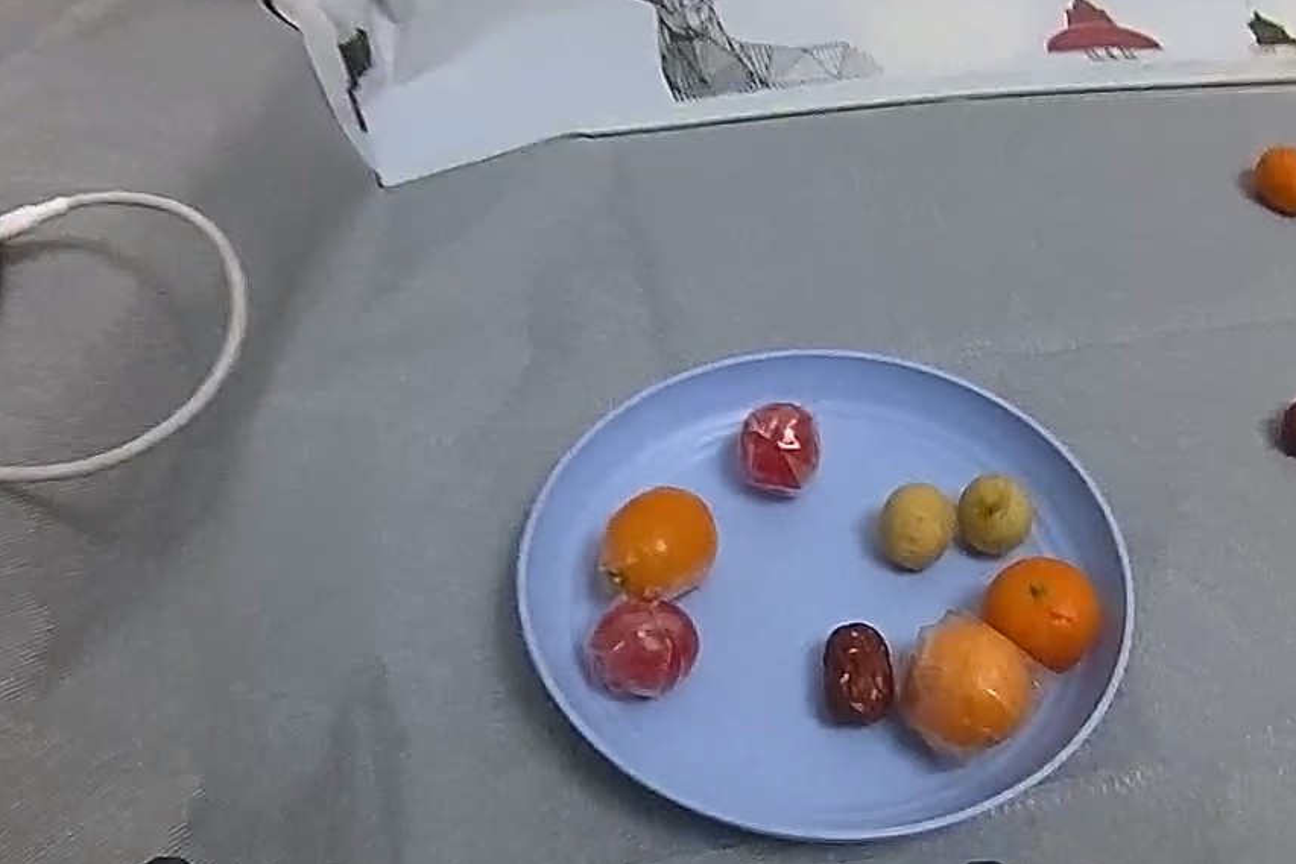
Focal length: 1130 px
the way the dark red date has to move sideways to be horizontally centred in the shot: left.
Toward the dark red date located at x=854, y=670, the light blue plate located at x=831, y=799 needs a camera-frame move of 1 cm to the right, 4 cm up and 1 cm forward.
